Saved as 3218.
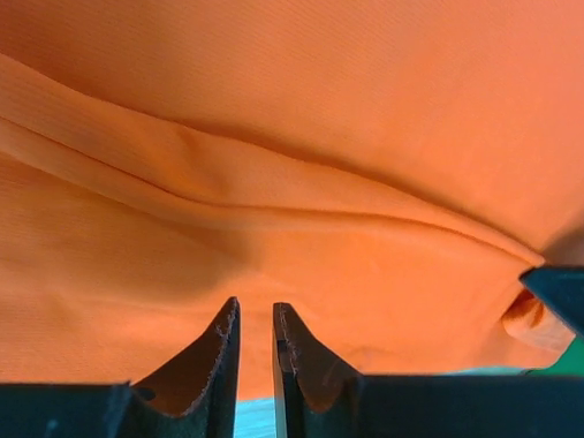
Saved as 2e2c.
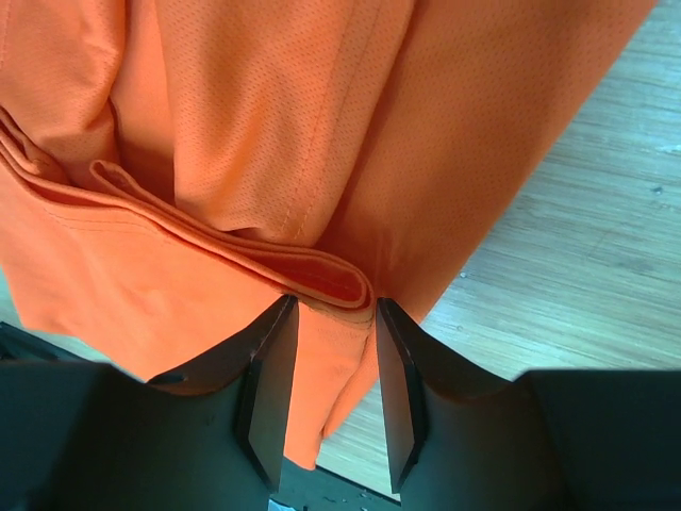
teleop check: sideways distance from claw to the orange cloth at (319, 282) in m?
0.005 m to the left
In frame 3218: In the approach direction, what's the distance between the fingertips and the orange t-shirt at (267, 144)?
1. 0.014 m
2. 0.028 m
2. 0.028 m
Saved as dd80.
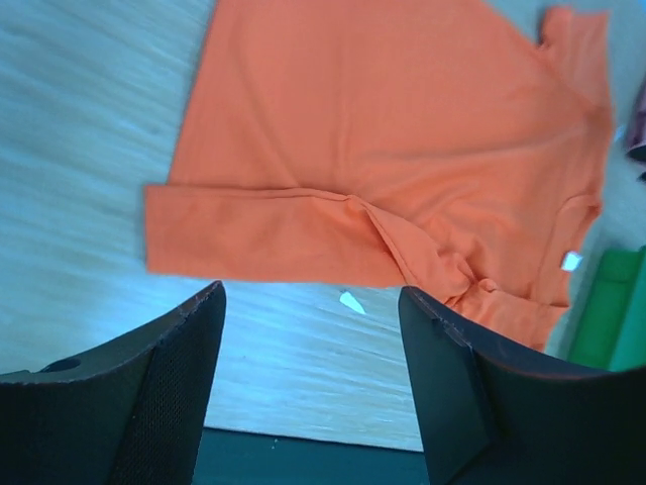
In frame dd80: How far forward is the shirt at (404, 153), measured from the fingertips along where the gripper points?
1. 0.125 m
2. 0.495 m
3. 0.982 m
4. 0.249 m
4. 0.249 m
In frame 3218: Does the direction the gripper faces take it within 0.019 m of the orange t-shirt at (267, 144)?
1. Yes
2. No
2. No
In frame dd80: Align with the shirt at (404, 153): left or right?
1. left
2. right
2. right
